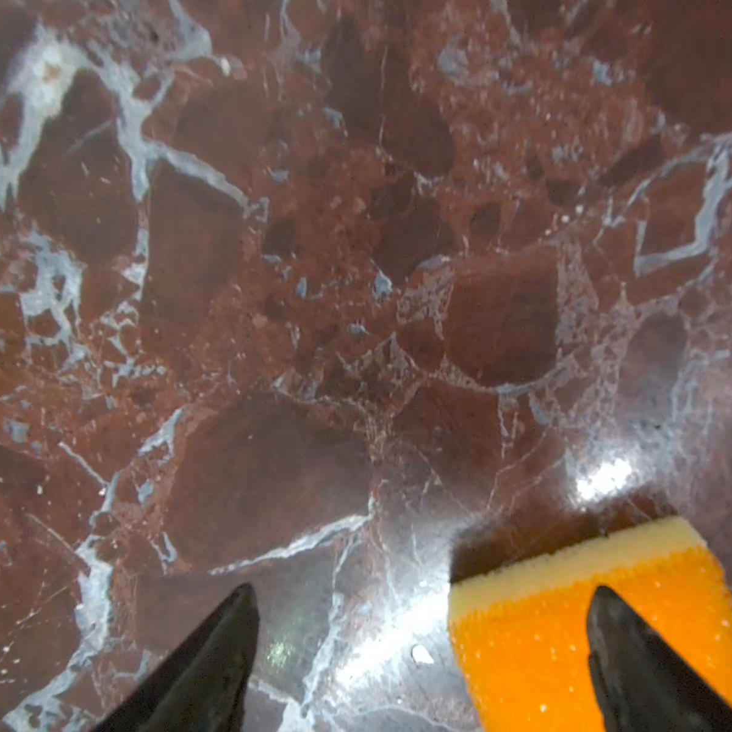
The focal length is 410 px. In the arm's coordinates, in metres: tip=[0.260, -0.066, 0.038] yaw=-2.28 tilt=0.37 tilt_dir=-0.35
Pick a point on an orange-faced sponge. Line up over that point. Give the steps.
Orange-faced sponge: at (520, 608)
Spot straight below the gripper: (427, 531)
Error right in the picture: about 0.027 m
Error up in the picture: about -0.011 m
Picture right, in the arm's axes = (cos(yaw), sin(yaw)) = (cos(-2.28), sin(-2.28)) = (-0.651, -0.759)
Picture up, in the arm's axes = (-sin(yaw), cos(yaw)) = (0.759, -0.651)
Move = error right * picture right + error up * picture up = 0.027 * (-0.651, -0.759) + (-0.011) * (0.759, -0.651) = (-0.026, -0.013) m
Goal = tip + move = (0.260, -0.066) + (-0.026, -0.013) = (0.234, -0.079) m
Distance to move = sqrt((-0.026)^2 + (-0.013)^2) = 0.029 m
Already lined up (within 0.02 m)? 0.029 >= 0.02, so no
